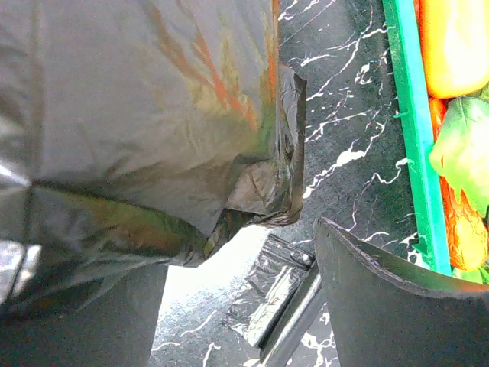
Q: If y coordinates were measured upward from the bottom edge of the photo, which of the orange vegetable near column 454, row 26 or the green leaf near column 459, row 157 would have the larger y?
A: the orange vegetable
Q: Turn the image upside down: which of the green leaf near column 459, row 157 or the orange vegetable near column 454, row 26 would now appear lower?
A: the orange vegetable
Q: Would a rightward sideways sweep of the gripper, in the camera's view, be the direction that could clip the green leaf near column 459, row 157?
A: yes
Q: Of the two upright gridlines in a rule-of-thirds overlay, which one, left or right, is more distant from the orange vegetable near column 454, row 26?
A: left
